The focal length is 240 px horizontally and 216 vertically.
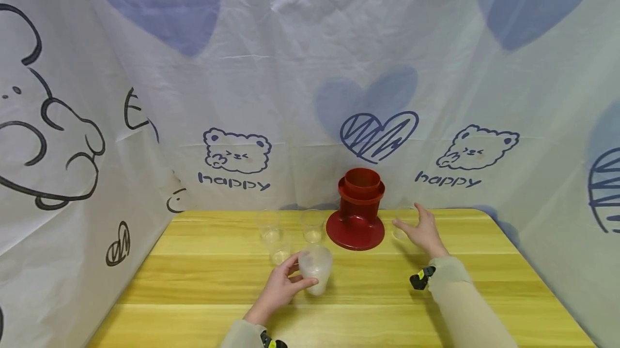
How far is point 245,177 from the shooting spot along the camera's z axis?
70.2cm

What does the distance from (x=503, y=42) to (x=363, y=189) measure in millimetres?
416

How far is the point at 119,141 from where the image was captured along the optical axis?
55.1 cm

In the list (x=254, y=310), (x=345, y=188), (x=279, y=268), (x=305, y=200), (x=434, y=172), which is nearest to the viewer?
(x=254, y=310)

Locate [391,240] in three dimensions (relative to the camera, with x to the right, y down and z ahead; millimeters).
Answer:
(229, 212, 701)

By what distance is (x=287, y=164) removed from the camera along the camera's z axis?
66.0 cm

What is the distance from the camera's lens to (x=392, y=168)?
2.231 feet

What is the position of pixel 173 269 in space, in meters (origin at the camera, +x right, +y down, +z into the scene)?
(-0.355, 0.271, 0.624)

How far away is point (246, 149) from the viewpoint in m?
0.634

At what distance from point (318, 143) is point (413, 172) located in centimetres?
29.4

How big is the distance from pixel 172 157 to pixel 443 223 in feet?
2.627

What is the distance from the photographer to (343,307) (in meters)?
0.538

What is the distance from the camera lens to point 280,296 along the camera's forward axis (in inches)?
18.47

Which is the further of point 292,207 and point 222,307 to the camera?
point 292,207

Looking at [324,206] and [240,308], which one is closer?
[240,308]

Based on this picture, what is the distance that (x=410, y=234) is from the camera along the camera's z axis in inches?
22.33

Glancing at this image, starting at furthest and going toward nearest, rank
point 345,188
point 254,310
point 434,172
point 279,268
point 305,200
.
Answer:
point 305,200, point 434,172, point 345,188, point 279,268, point 254,310

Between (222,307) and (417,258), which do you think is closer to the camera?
(222,307)

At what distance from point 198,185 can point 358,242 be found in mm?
514

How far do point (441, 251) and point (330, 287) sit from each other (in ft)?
0.885

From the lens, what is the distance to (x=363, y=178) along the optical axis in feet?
2.000

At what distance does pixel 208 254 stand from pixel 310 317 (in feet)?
1.070

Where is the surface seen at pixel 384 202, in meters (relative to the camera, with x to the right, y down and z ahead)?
(0.235, 0.101, 0.786)
